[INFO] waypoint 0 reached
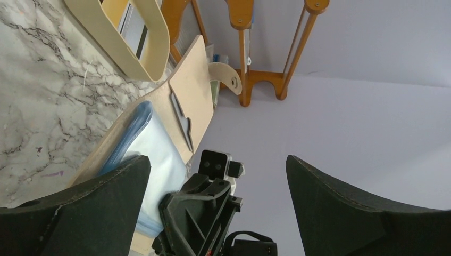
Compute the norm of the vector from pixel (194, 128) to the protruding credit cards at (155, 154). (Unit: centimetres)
around 6.1 cm
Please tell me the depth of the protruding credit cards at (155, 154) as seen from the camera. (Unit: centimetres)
around 16.1 cm
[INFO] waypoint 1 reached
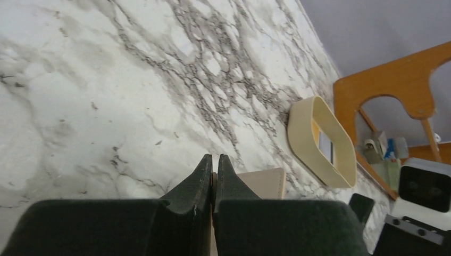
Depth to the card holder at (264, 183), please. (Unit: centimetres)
around 16.9 cm
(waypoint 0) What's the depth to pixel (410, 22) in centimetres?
around 63.2 cm
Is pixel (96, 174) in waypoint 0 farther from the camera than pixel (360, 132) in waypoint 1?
no
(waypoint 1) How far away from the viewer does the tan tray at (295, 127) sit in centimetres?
around 34.3 cm
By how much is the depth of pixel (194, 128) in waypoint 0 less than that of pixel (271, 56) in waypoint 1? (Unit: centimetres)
15.5 cm
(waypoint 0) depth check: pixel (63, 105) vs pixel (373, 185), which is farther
pixel (373, 185)
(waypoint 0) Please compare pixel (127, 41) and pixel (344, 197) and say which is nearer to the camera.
pixel (344, 197)
